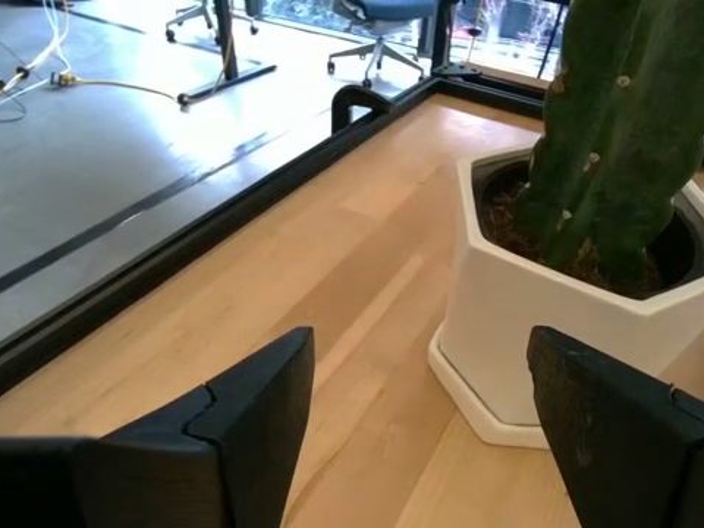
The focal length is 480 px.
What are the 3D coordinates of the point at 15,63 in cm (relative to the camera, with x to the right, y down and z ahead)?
(-170.9, -101.9, 251.8)

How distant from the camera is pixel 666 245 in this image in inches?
9.21

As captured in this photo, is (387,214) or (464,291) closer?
(464,291)

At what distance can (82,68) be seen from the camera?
101.18 inches

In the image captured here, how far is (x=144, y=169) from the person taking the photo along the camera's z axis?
1.884 meters

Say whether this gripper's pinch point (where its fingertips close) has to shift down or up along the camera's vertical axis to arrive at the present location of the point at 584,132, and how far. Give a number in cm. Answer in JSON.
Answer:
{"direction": "up", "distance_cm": 7.6}

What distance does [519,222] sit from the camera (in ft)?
0.771

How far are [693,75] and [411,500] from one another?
230 millimetres

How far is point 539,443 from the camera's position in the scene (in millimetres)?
266

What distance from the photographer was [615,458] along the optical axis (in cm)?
7.1

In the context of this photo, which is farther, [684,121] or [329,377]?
[329,377]

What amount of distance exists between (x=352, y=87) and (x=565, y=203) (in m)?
0.431

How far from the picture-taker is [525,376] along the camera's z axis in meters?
0.235

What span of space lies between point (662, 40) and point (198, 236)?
33.2cm

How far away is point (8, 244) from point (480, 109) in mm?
1533

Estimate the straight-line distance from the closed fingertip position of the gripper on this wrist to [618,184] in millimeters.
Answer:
136

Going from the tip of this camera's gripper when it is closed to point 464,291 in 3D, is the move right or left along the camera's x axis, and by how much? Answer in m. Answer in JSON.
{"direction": "right", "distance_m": 0.038}

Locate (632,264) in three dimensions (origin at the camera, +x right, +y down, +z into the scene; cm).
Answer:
(13.1, 0.0, 21.3)

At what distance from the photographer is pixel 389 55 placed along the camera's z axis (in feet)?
8.668

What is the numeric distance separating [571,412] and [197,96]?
257.0 cm

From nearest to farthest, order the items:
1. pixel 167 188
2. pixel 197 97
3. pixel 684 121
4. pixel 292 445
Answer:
pixel 292 445
pixel 684 121
pixel 167 188
pixel 197 97

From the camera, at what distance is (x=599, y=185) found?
19.4 centimetres

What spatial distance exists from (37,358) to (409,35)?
9.570ft

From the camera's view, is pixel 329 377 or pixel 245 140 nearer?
pixel 329 377

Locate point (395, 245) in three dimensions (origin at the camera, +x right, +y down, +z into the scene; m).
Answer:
(0.038, -0.016, 0.415)

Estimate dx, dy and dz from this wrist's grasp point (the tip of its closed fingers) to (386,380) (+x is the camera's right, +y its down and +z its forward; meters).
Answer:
(0.006, 0.056, 0.199)

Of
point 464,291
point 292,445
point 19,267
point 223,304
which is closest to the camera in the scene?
point 292,445
